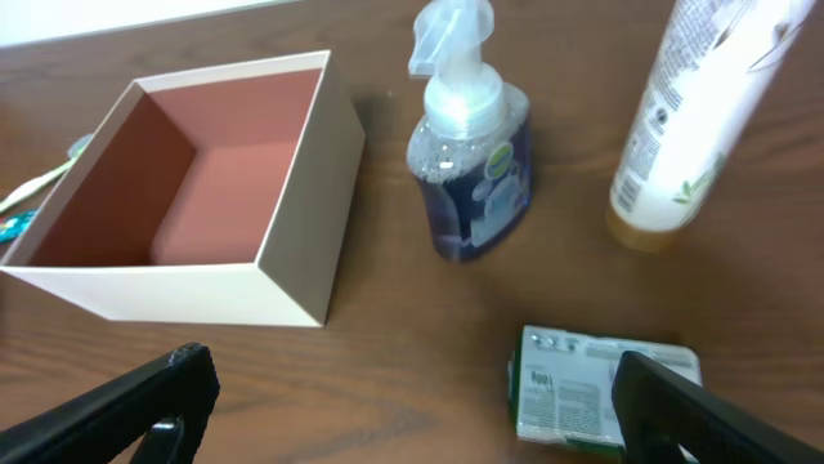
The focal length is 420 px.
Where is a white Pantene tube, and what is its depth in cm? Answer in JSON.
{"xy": [728, 36], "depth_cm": 15.0}
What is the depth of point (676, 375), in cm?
7.6
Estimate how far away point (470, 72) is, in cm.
19.2
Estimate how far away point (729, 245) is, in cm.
26.2
